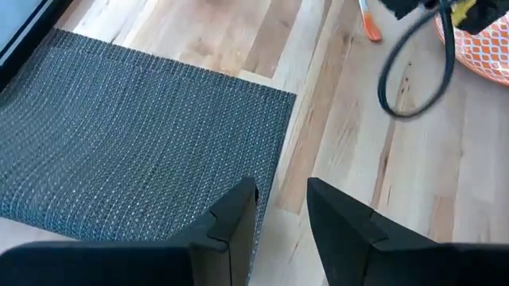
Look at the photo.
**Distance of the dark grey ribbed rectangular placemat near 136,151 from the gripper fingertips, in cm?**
24.8 centimetres.

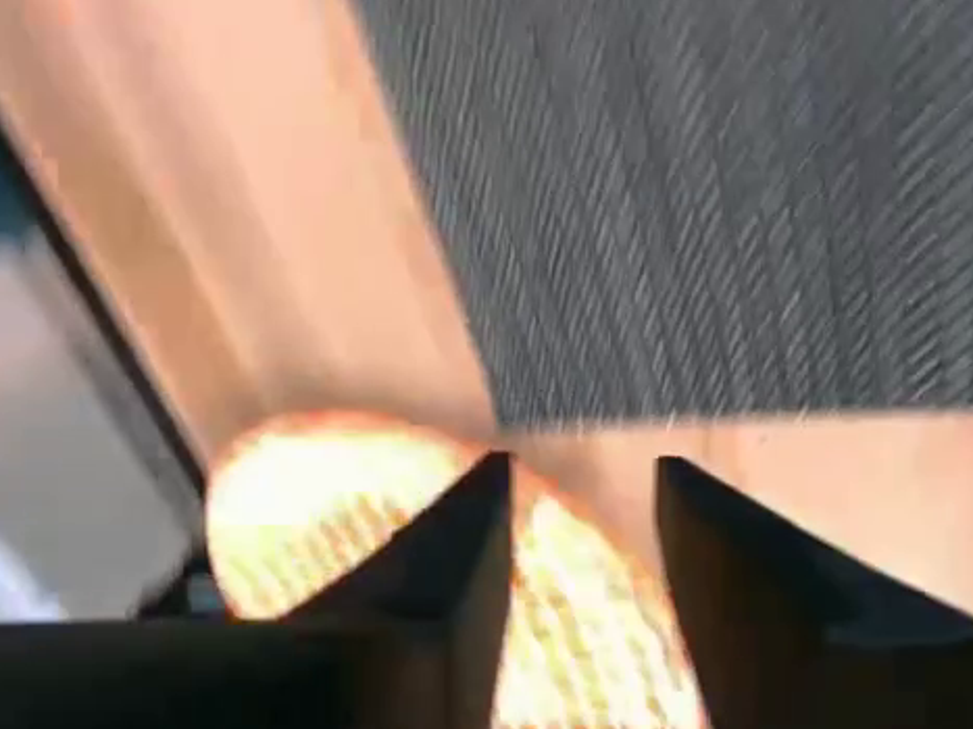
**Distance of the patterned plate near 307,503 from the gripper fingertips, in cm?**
19.2 centimetres.

